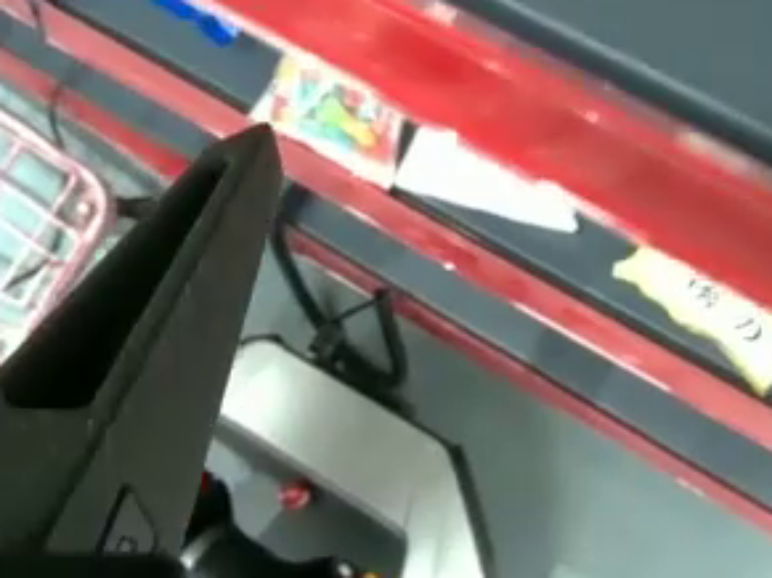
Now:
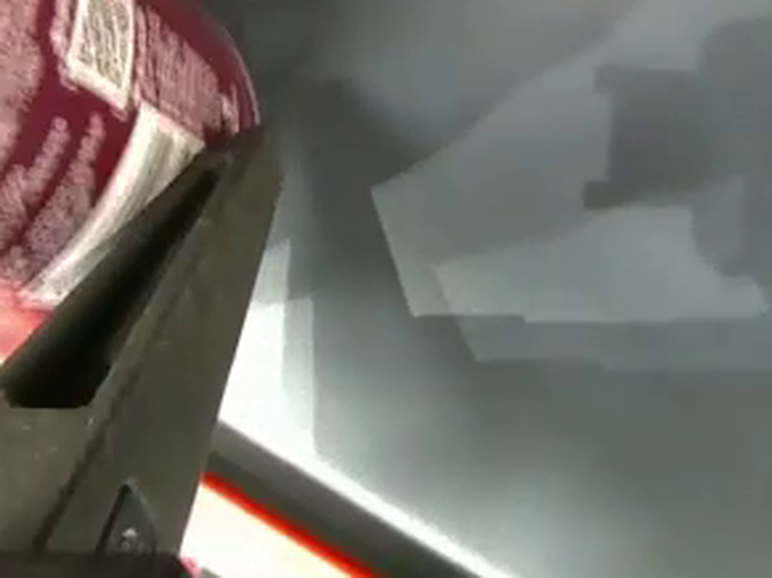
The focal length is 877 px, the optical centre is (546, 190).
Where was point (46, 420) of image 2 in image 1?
on the gripper
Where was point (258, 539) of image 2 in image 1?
out of view
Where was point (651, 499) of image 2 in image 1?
out of view
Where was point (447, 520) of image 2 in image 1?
out of view
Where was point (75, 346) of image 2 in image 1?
on the gripper
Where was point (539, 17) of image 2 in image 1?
out of view
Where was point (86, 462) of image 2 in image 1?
on the gripper
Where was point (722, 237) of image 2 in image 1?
out of view
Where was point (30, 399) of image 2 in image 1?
on the gripper
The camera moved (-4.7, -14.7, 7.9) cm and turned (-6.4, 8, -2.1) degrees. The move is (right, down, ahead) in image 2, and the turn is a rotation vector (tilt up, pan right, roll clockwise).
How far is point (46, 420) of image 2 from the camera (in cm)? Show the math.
Same point in image 1: it moves with the camera, so can't triangulate
Depth by eye ≈ 7.6 cm
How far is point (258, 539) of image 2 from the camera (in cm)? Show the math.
Same point in image 1: out of view, so can't triangulate
Depth by eye ≈ 13.5 cm
